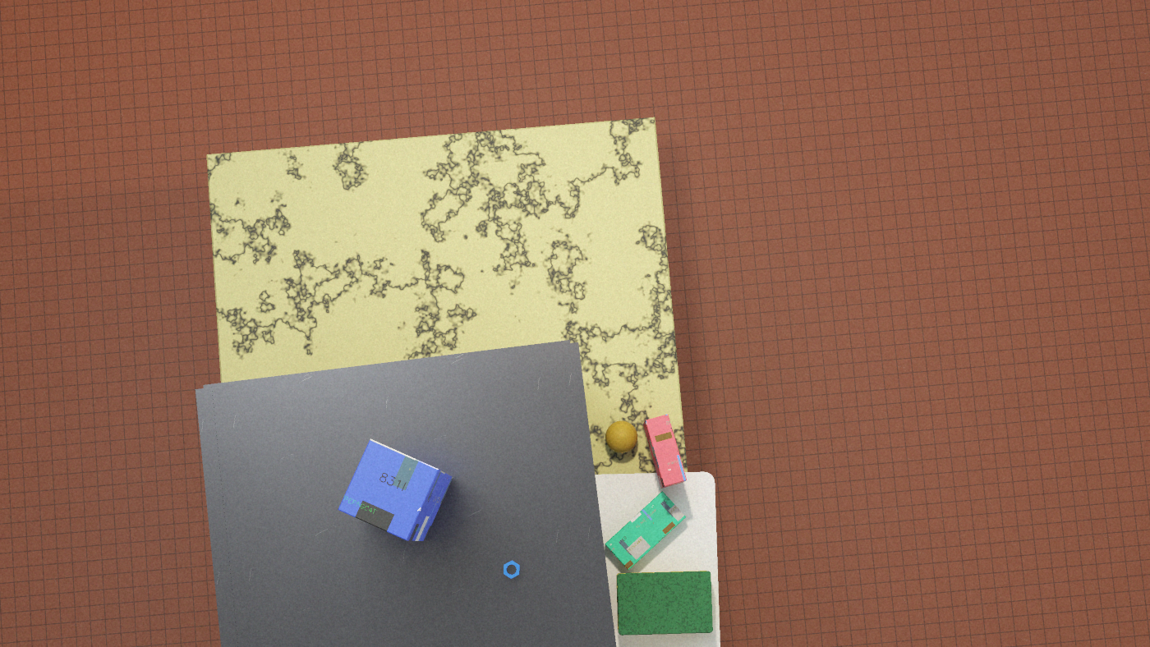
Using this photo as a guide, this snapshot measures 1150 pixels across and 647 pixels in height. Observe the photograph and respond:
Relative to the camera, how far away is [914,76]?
3246 mm

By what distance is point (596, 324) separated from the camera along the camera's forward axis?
7.699 ft

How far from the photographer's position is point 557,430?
192.5 cm

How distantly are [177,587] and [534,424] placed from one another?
141.1 cm

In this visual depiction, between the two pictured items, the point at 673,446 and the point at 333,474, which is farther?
the point at 673,446

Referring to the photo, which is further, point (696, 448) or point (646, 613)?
point (696, 448)

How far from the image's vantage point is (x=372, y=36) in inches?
128.16

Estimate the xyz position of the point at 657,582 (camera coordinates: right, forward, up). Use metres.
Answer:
(0.100, 2.273, -0.315)

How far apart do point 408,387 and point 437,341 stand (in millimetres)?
417

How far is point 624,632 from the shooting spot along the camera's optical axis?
2266 millimetres

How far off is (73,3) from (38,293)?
51.2 centimetres

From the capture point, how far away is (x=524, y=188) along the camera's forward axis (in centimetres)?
236.7

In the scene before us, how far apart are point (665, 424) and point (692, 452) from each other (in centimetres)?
92.4

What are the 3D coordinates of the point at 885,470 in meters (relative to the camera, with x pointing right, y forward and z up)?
(0.526, 3.166, -0.249)

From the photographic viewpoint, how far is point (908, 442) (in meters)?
3.171

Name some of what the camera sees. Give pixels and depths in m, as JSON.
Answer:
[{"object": "box", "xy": [645, 530], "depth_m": 2.295}]

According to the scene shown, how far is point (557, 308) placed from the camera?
7.708 feet
